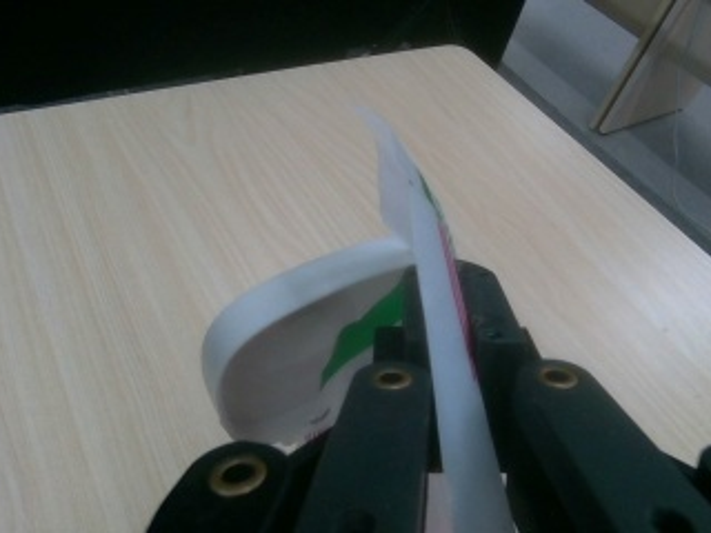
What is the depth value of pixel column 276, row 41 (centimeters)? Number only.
84.4
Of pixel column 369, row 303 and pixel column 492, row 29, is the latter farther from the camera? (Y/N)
Y
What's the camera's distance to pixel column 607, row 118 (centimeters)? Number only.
157.7
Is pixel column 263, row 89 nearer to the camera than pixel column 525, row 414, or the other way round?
pixel column 525, row 414
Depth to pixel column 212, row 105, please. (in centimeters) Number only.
44.2
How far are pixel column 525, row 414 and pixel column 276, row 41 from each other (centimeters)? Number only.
89.4
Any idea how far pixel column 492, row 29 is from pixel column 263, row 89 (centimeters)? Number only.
94.5
